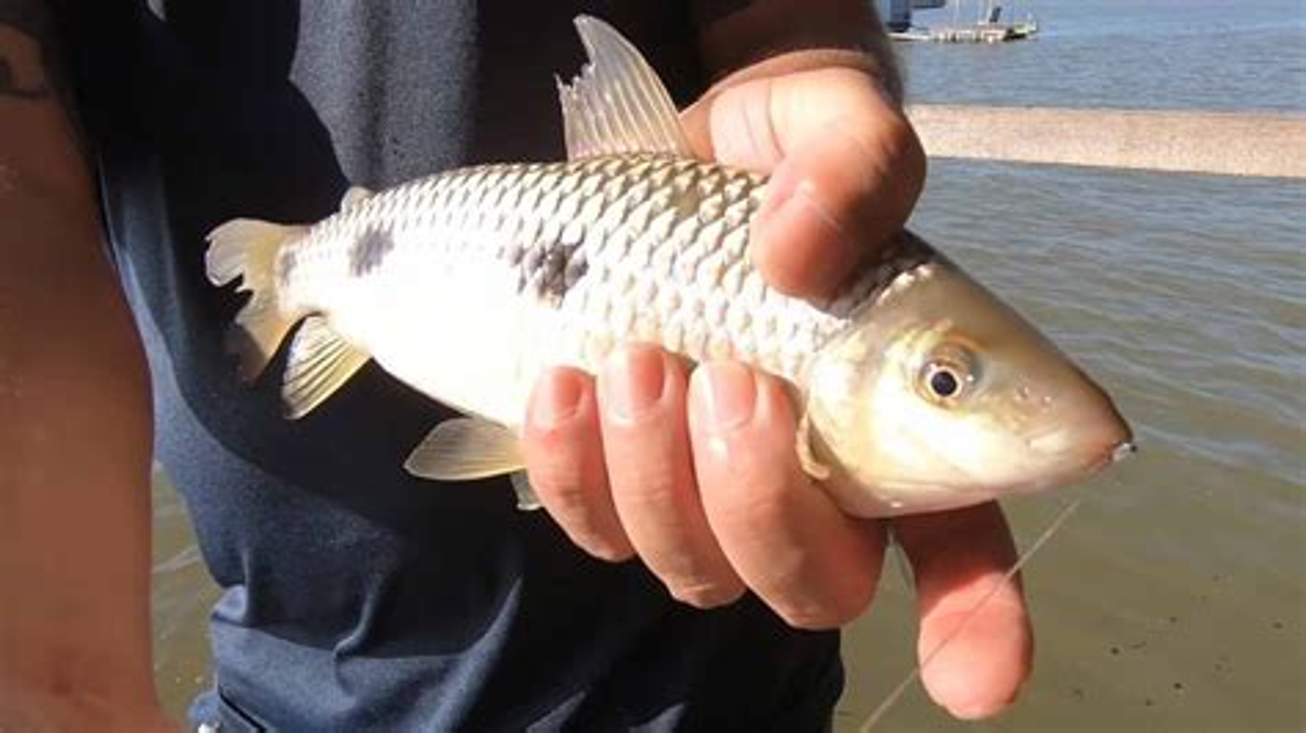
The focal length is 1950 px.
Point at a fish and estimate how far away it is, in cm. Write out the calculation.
Pixel: (662, 282)
Edges: (216, 232), (1125, 422)
Apparent span = √((1125 - 216)² + (422 - 232)²) = 929 px
Real span ≈ 24.0 cm
Distance = focal length × real span / apparent span = 1950 × 24.0 / 929 = 50.4 cm
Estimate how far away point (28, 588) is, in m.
0.415
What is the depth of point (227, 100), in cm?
57.4
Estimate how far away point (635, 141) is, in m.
0.541
